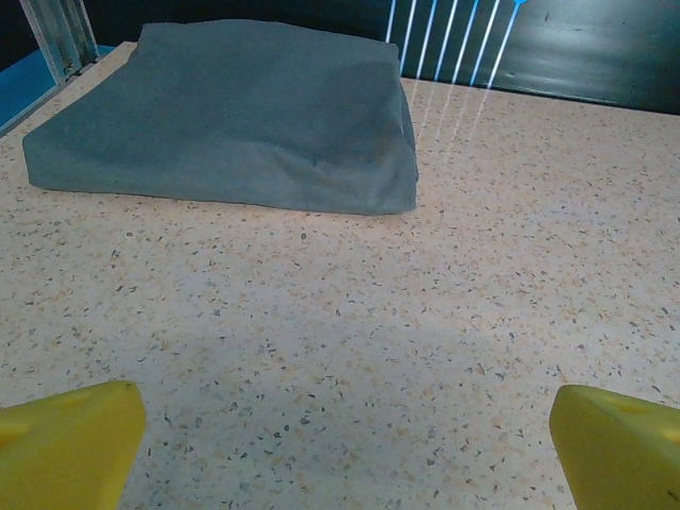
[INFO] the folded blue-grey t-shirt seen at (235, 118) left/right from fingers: left by 7.2 cm
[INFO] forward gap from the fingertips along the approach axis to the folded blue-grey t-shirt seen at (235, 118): 20.7 cm
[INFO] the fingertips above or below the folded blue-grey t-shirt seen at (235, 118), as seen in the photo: below
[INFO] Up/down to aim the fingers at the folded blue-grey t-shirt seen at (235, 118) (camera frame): up
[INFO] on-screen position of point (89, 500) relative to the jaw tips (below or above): below
